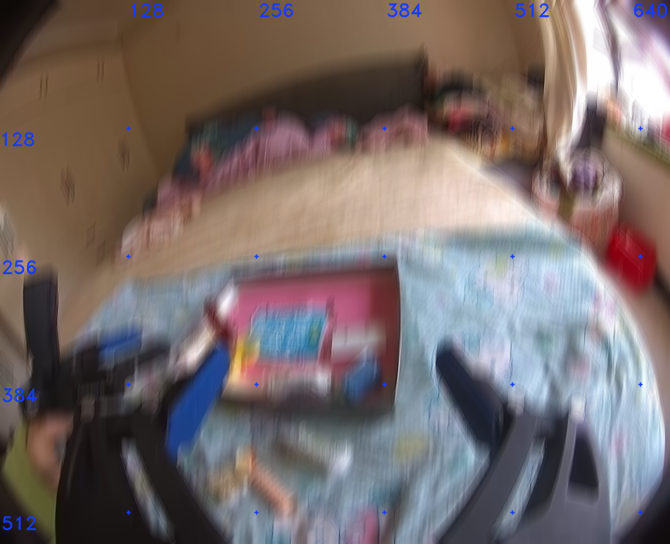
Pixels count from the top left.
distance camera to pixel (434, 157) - 0.891 metres
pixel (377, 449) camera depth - 0.195 metres
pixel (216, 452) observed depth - 0.214 metres
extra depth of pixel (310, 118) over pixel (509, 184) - 0.460 metres
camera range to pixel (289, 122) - 1.622 metres
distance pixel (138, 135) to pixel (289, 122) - 1.885 metres
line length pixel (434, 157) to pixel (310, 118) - 1.175 metres
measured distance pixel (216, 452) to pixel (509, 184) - 1.692 metres
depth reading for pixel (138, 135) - 1.904 metres
